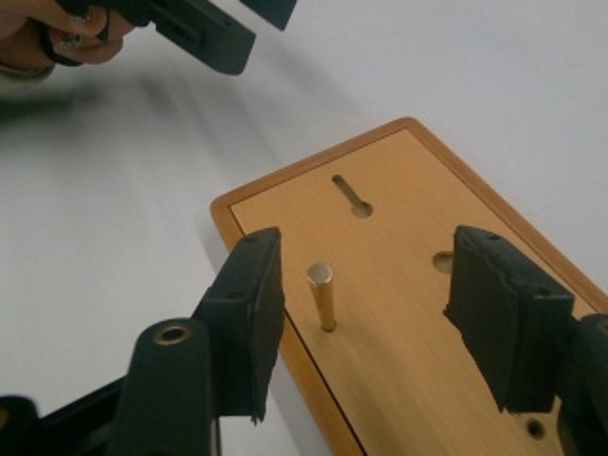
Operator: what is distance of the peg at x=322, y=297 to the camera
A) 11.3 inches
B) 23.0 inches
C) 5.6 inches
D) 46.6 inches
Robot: C)
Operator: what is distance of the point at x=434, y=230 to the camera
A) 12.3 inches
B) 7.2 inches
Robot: B)
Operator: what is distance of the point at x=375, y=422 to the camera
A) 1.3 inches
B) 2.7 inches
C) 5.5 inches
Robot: C)
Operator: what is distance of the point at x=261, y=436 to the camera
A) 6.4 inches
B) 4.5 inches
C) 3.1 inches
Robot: A)
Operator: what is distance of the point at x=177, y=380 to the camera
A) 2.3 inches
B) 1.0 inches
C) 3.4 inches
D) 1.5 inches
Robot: A)
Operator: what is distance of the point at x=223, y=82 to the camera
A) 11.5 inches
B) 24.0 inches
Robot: A)
